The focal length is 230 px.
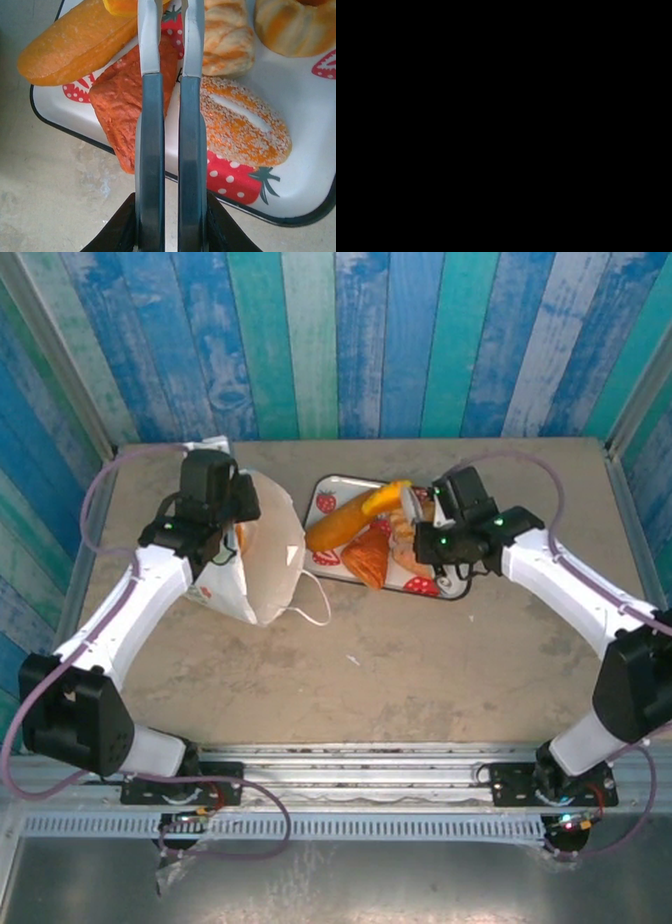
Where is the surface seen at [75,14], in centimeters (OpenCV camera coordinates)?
(-9.4, -11.4, 23.3)

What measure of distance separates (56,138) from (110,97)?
0.418 ft

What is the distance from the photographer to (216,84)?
0.630 feet

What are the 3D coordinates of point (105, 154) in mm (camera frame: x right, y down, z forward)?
(-75, 34, 275)

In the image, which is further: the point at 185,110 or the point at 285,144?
the point at 285,144

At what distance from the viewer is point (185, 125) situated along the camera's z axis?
78 millimetres

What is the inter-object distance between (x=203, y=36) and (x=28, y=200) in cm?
32.1

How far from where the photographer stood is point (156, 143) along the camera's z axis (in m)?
0.077

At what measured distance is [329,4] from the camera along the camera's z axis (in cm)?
17.8

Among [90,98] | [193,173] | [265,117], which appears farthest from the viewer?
[90,98]

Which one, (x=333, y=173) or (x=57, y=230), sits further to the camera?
(x=57, y=230)

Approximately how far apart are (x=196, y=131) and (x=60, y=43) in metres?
0.215

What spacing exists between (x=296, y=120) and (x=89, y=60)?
0.216 m

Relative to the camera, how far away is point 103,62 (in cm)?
25.1

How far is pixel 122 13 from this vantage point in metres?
0.193

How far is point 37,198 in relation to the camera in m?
0.297

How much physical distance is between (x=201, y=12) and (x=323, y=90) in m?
0.185

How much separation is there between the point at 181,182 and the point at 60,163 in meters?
0.260

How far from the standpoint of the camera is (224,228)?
2.54 inches

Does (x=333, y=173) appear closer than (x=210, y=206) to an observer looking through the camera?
No

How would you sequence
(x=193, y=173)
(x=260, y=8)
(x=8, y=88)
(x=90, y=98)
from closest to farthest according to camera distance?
(x=193, y=173), (x=260, y=8), (x=90, y=98), (x=8, y=88)

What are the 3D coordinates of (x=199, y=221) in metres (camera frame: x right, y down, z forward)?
(0.010, 0.029, 0.070)

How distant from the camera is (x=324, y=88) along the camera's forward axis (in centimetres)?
21.3
